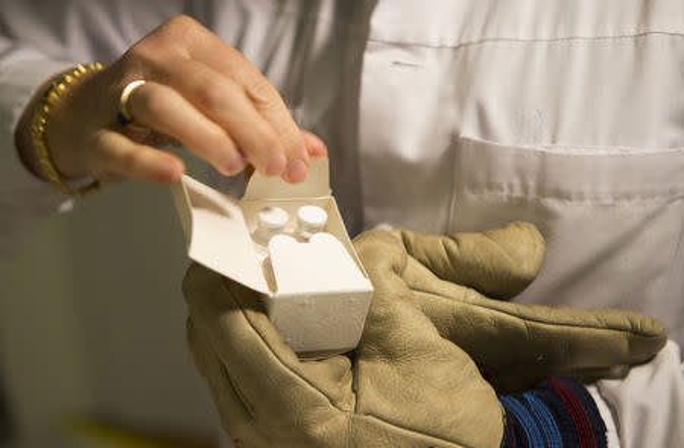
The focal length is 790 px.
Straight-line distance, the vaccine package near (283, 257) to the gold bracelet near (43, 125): 15.5 centimetres.
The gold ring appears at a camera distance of 32.7 centimetres.
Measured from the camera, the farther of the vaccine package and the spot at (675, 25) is the spot at (675, 25).
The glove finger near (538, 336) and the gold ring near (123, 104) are 20.7 centimetres apart.
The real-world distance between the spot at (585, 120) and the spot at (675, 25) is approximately 6.0 centimetres.
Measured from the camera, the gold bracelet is 38.0 centimetres away.
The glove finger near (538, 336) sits 35.3 centimetres from the camera.
